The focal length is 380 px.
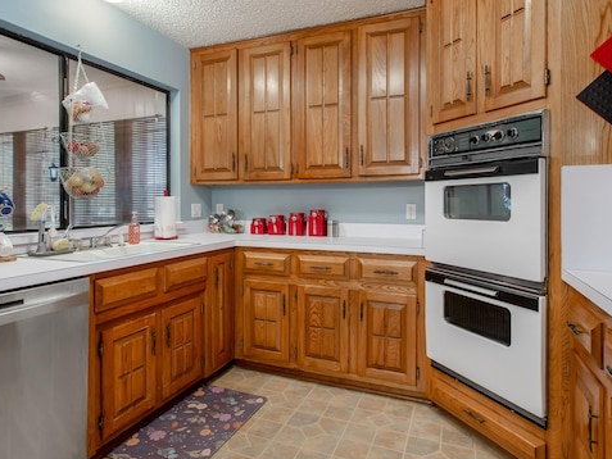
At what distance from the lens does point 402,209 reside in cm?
281

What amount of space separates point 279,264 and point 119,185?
128cm

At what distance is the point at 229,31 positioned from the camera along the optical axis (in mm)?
2735

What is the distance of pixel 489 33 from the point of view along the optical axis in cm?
177

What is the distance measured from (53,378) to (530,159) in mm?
2114

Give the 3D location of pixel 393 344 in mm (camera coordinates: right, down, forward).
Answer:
(517, 680, 2309)

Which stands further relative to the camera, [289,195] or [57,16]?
[289,195]

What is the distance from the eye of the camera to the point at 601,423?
3.92 ft

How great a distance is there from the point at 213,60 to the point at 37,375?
2489 mm

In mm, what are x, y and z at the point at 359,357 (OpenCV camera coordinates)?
(329, 782, 2382)

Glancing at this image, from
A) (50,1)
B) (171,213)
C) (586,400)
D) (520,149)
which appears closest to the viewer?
(586,400)

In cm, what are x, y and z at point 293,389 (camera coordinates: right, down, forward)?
(-9, 101, 245)

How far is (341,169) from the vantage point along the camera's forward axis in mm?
2662

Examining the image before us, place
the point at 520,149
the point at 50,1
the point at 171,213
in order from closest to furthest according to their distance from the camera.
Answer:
the point at 520,149
the point at 50,1
the point at 171,213

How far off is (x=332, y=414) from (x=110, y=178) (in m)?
2.10

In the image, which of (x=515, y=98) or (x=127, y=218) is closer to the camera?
(x=515, y=98)

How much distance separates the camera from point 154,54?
107 inches

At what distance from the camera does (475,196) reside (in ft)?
6.13

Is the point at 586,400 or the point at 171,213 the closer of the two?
the point at 586,400

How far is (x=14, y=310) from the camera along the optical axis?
1319mm

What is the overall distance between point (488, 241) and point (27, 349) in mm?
1938

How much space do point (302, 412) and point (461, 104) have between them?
187 centimetres

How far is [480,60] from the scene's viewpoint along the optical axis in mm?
1826
